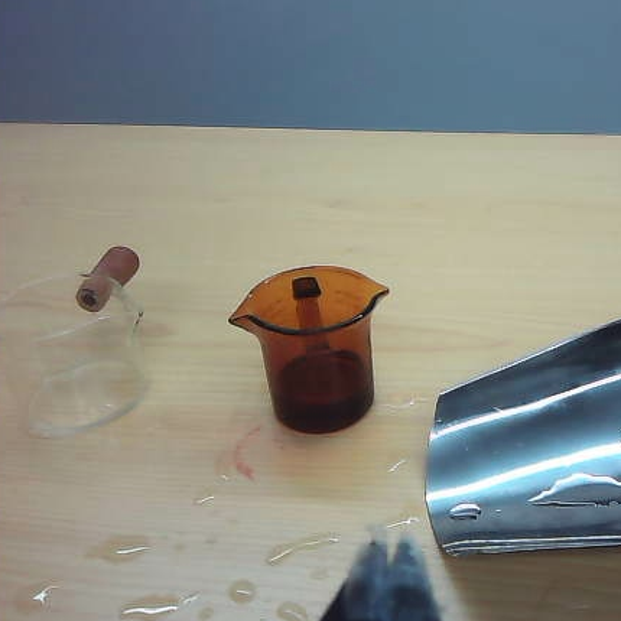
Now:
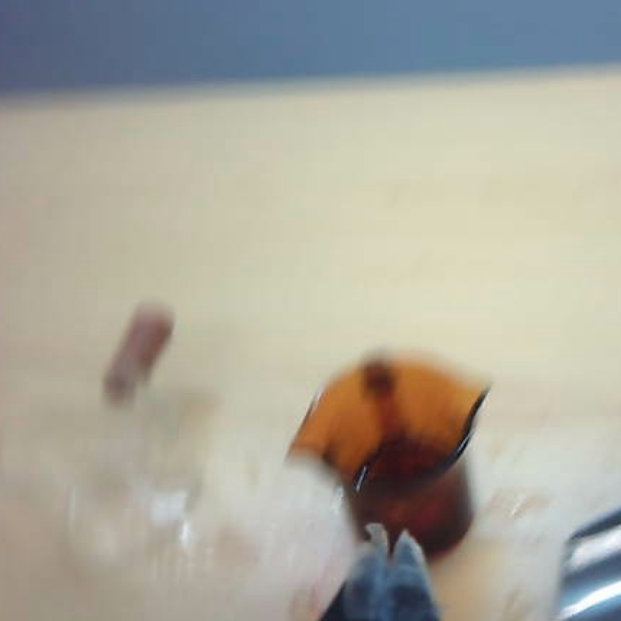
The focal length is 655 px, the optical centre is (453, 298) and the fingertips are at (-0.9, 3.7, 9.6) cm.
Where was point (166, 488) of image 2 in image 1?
[125, 381]
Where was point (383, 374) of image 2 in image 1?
[311, 283]
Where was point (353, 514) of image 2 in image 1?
[277, 392]
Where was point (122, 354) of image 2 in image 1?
[97, 267]
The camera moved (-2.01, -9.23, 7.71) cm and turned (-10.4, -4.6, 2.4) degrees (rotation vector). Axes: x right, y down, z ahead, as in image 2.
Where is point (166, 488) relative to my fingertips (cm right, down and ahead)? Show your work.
In image 1: (125, 381)
Lens distortion: small
Without the rotation = (125, 381) rotated by (10.4, 4.6, -2.4) degrees = (192, 273)
Parallax in y = 273 - 488 = -215 px
Pixels from centre = 273 - 298 = -25 px
Depth = (focal length × move down - pixels from centre × move ahead) / parallax = (655 × (-9.23) - (-25) × 7.71) / (-215) = (-6045.65 - (-192.75)) / (-215) = -5852.9 / (-215) = 27.2 cm
Right of the camera ≈ -11.8 cm
Down from the camera ≈ 7.9 cm
Offset = (right, down, depth) - fingertips = (-11.8, 7.9, 27.2) - (-0.9, 3.7, 9.6) = (-10.9, 4.2, 17.6) cm
Would closing now pinch that exact spot? no
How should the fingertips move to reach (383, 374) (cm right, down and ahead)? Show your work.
In image 1: (311, 283)
Lens distortion: small
Without the rotation = (311, 283) rotated by (10.4, 4.6, -2.4) degrees = (360, 168)
Parallax in y = 168 - 374 = -206 px
Pixels from centre = 168 - 298 = -130 px
Depth = (focal length × move down - pixels from centre × move ahead) / parallax = (655 × (-9.23) - (-130) × 7.71) / (-206) = (-6045.65 - (-1002.3)) / (-206) = -5043.35 / (-206) = 24.5 cm
Right of the camera = (x - centre x) × depth / focal length = (383 - 453) × 24.5 / 655 = -2.6 cm
Down from the camera = (y - centre y) × depth / focal length = (374 - 298) × 24.5 / 655 = 2.8 cm
Offset = (right, down, depth) - fingertips = (-2.6, 2.8, 24.5) - (-0.9, 3.7, 9.6) = (-1.7, -0.9, 14.9) cm
Would closing now pinch that exact spot? no
